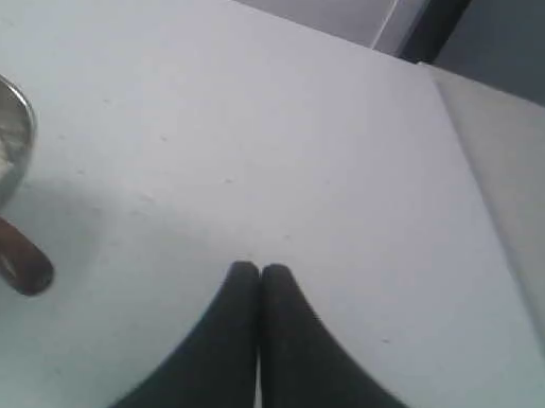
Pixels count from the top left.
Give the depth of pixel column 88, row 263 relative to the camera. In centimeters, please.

31.9cm

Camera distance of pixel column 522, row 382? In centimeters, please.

38.2cm

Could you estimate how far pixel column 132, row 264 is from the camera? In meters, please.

0.330m

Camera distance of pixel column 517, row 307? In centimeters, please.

44.5cm

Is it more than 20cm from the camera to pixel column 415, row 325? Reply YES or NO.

YES

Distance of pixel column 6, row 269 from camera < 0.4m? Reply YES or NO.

YES

